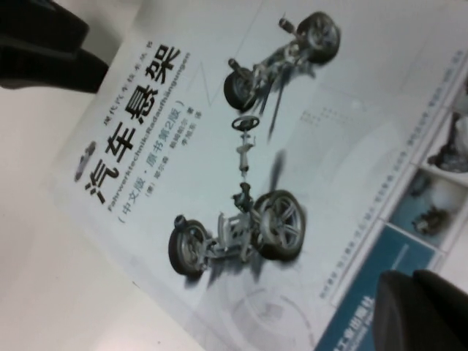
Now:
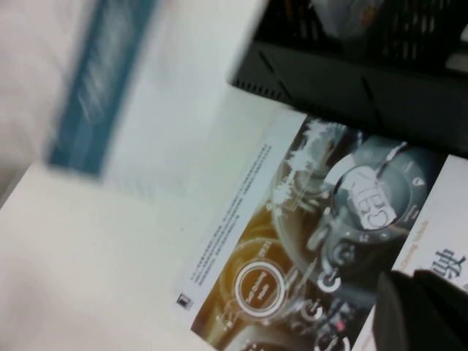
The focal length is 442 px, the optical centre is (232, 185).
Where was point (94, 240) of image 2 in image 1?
[21, 178]
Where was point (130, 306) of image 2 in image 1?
[63, 255]
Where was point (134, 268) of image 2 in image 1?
[66, 209]
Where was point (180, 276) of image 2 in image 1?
[117, 217]
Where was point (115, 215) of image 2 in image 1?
[41, 146]
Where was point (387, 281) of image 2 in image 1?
on the gripper
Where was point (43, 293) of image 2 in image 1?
out of view
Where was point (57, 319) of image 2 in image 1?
out of view
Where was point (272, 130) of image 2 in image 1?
[219, 21]
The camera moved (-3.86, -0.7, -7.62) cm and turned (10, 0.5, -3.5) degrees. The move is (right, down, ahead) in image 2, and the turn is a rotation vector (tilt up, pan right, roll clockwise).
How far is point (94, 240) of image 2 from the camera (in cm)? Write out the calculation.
Same point in image 1: (21, 178)
Lens distortion: small
With the camera's turn undone = (21, 178) rotated by (-10, -0.5, 3.5) degrees = (13, 243)
Parallax in x = 13 − 94 = -81 px
Pixels from centre = 13 − 232 = -219 px
Depth = (focal length × move right − pixels from centre × move ahead) / parallax = (442 × (-3.86) − (-219) × (-7.62)) / (-81) = (-1706.12 − 1668.78) / (-81) = -3374.9 / (-81) = 41.7 cm
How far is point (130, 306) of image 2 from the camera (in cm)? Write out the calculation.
Same point in image 1: (63, 255)
Lens distortion: small
With the camera's turn undone = (63, 255) rotated by (-10, -0.5, 3.5) degrees = (45, 326)
Parallax in x = 45 − 130 = -85 px
Pixels from centre = 45 − 232 = -187 px
Depth = (focal length × move right − pixels from centre × move ahead) / parallax = (442 × (-3.86) − (-187) × (-7.62)) / (-85) = (-1706.12 − 1424.94) / (-85) = -3131.06 / (-85) = 36.8 cm
